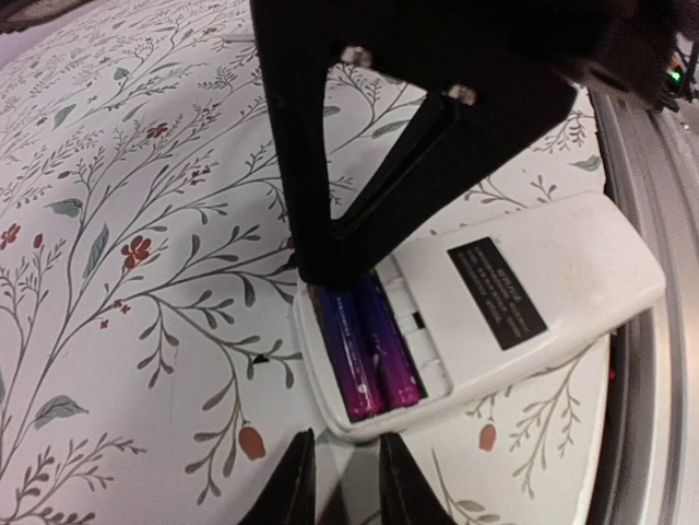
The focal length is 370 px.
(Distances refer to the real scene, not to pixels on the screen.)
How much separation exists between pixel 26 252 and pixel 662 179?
0.356 meters

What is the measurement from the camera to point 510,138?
2.69 inches

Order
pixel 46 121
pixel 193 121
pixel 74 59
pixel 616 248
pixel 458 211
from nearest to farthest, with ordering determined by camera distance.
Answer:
pixel 616 248
pixel 458 211
pixel 193 121
pixel 46 121
pixel 74 59

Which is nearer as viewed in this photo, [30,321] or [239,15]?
[30,321]

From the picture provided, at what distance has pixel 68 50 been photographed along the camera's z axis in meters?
0.310

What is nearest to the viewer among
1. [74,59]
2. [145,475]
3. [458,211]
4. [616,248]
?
[145,475]

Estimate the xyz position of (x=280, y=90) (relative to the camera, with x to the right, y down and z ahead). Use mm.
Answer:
(-12, -29, 60)

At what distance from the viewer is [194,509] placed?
0.085 meters

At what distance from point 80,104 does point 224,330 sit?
23.8cm

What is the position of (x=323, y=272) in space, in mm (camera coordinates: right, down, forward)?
(-6, 4, 100)

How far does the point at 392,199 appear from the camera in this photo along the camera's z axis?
87 mm

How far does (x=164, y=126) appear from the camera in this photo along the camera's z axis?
7.48 inches

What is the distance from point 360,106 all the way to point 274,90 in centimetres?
14.6

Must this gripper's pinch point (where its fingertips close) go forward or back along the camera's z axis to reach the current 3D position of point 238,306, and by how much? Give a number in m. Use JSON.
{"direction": "forward", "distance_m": 0.031}

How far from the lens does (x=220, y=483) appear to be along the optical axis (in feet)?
0.296

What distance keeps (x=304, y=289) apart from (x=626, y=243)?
4.70 inches

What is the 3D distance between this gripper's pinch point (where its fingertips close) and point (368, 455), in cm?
0.8

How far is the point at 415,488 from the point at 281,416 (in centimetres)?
5.0

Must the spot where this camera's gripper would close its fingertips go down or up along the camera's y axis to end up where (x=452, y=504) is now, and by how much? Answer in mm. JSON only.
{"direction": "down", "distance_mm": 18}

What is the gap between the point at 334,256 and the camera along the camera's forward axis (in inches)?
3.77

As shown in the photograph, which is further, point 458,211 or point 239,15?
point 239,15

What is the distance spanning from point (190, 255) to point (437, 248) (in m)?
0.092

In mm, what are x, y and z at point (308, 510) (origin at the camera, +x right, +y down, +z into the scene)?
(-10, 65, 81)

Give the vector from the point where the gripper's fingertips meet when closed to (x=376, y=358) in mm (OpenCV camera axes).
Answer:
(8, -24, 6)

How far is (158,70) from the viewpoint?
0.238 m

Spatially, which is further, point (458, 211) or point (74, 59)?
point (74, 59)

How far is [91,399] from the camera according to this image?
10.2 cm
